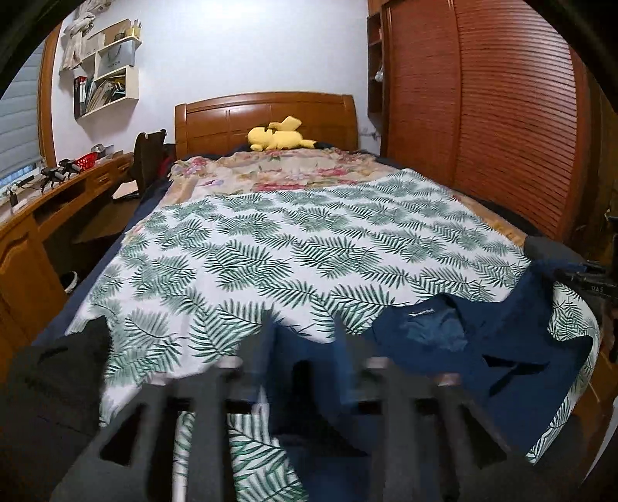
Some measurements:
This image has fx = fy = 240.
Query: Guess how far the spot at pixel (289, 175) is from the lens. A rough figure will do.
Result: about 113 cm
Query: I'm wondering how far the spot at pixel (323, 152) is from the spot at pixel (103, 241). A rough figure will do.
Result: about 135 cm
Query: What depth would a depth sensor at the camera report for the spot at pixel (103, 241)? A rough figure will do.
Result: about 81 cm
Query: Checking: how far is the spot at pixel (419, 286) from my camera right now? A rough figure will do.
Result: about 42 cm
